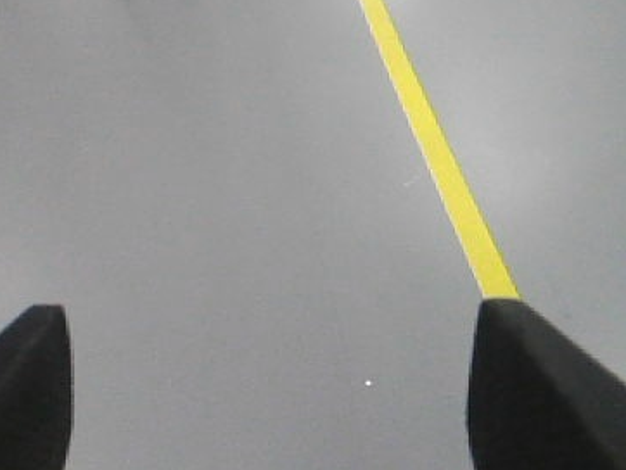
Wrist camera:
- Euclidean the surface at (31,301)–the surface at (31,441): 148 centimetres
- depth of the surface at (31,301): 151 centimetres
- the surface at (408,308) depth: 141 centimetres
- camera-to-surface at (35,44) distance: 212 centimetres
